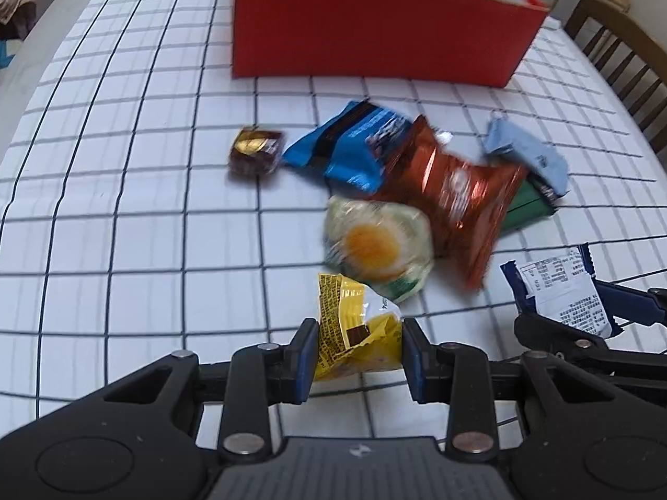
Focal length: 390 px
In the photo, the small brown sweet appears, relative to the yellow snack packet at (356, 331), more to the left.
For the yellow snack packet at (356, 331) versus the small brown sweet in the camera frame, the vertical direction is down.
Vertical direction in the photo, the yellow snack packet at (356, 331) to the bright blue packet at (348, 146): up.
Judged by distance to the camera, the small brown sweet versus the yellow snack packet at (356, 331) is farther.
